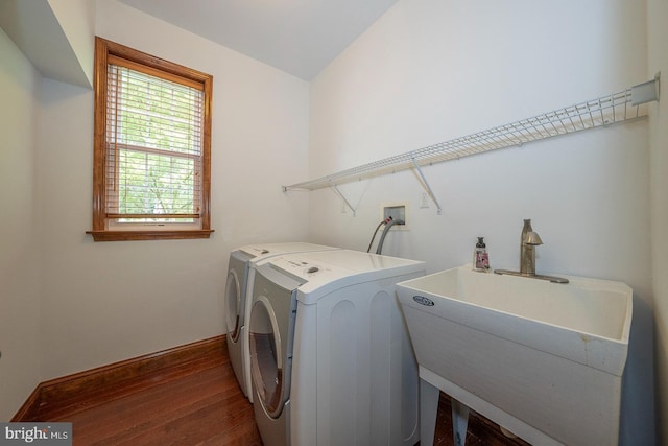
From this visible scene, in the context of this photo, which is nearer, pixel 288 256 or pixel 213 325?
pixel 288 256

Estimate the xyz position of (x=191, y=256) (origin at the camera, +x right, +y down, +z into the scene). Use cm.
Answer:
(-119, 28, 192)

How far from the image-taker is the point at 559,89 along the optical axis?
37.6 inches

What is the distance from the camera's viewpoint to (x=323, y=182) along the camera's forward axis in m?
2.25

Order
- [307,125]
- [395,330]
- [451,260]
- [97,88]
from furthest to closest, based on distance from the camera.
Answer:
[307,125] → [97,88] → [451,260] → [395,330]

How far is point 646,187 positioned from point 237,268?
1939 millimetres

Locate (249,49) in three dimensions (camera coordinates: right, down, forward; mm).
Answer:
(-771, -1589, 2111)

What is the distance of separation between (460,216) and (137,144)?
229 cm

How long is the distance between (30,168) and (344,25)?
2.29 m

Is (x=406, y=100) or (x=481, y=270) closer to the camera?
(x=481, y=270)

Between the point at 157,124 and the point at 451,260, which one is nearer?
the point at 451,260

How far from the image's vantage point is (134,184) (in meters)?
1.71

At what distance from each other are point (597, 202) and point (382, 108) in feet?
4.35

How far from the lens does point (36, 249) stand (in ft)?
4.56

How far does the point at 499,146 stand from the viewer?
3.69 ft

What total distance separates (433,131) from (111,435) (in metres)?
2.46

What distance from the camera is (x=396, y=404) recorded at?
3.44 ft

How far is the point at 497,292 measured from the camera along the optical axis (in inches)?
39.6

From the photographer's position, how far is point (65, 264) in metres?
1.50

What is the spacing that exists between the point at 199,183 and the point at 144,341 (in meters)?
1.28

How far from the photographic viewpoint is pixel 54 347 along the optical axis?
4.82 ft

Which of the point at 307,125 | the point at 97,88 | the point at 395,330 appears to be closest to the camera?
the point at 395,330

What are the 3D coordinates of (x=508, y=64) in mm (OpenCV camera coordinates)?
(838, -760, 1104)
